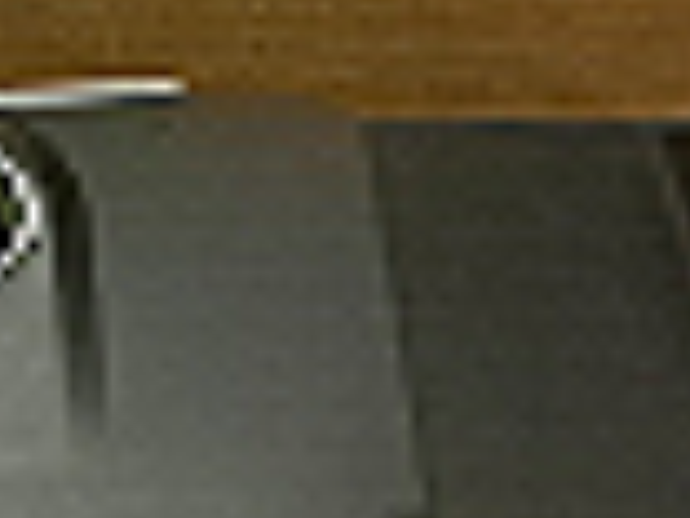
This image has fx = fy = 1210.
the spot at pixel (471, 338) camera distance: 55 centimetres
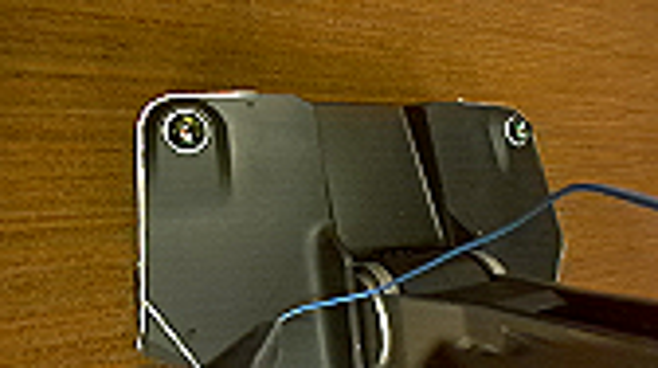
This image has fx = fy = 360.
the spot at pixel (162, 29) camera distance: 73 centimetres
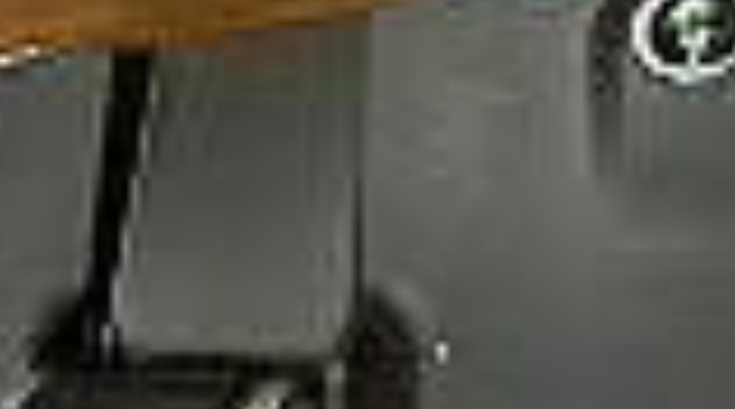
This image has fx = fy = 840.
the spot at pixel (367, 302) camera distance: 47 centimetres
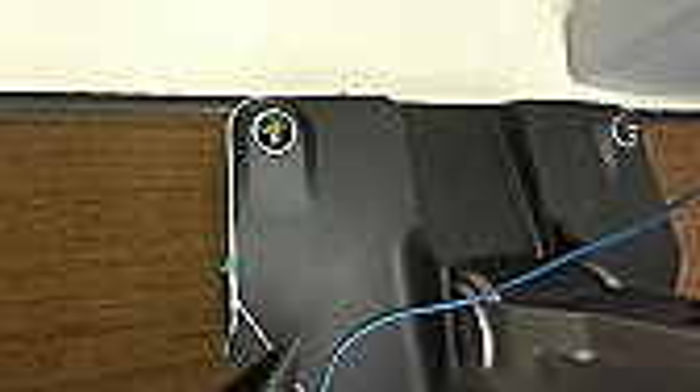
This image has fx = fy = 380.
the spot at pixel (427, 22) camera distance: 87 centimetres
